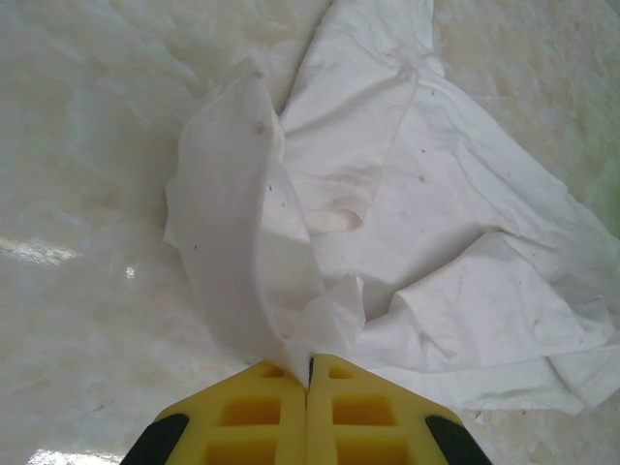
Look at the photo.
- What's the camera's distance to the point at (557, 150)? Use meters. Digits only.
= 0.464
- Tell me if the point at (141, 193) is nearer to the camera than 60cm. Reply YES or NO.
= YES
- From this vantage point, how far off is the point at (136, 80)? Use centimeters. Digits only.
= 24.2
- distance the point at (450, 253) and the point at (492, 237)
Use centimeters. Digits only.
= 4.3
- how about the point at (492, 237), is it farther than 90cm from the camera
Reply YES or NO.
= NO
